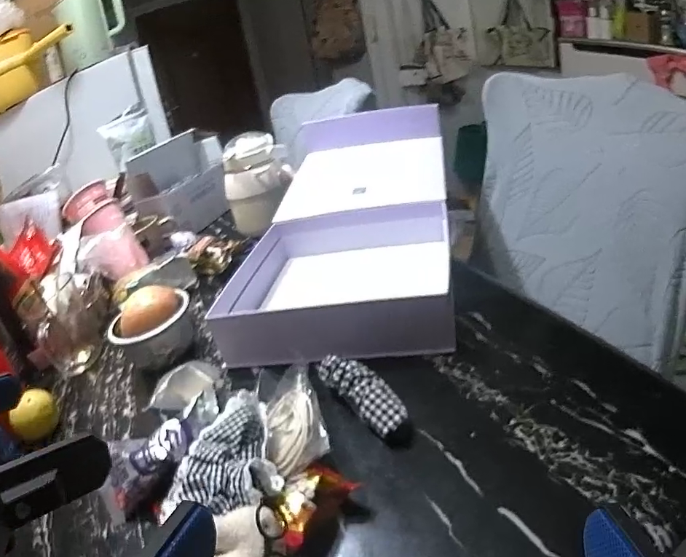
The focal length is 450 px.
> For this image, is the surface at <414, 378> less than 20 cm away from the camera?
no
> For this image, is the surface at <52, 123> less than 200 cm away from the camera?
yes
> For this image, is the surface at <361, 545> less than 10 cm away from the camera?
no
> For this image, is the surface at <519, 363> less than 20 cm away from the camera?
no
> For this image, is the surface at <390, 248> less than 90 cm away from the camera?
yes
